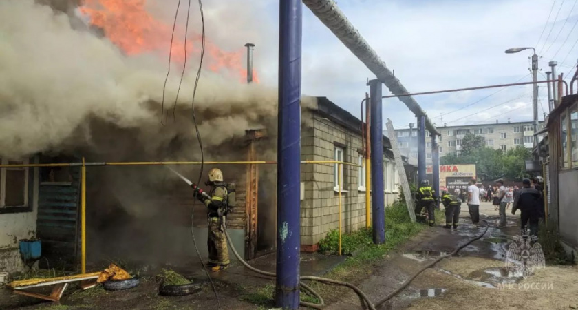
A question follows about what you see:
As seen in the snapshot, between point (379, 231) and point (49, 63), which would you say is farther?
point (379, 231)

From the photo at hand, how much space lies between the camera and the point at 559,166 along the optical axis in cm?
876

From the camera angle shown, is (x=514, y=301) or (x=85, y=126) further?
(x=85, y=126)

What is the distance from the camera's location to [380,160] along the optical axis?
934cm

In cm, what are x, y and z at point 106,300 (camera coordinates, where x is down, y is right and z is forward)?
(198, -249, 512)

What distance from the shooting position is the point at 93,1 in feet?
20.3

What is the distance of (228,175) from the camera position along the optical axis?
25.8 feet

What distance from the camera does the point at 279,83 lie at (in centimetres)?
475

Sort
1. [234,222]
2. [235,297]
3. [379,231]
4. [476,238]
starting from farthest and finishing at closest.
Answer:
[476,238] > [379,231] > [234,222] > [235,297]

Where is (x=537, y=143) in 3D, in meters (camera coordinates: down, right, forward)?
(-0.55, 11.97, 18.11)

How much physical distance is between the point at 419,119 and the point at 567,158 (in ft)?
28.1

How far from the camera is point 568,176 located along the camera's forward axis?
7.93m

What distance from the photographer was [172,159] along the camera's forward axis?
8055 millimetres

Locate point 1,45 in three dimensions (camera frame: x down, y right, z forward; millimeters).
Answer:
(-1447, -3798, 4949)

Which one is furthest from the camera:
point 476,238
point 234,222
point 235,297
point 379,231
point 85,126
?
point 476,238

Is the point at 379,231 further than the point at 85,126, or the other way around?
the point at 379,231

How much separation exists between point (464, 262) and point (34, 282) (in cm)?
755

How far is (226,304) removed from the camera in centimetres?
484

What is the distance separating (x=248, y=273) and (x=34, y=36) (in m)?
4.81

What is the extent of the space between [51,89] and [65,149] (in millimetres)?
1854

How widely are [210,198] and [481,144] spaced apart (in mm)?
69342

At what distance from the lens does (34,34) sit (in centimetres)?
521

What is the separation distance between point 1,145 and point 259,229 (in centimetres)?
481
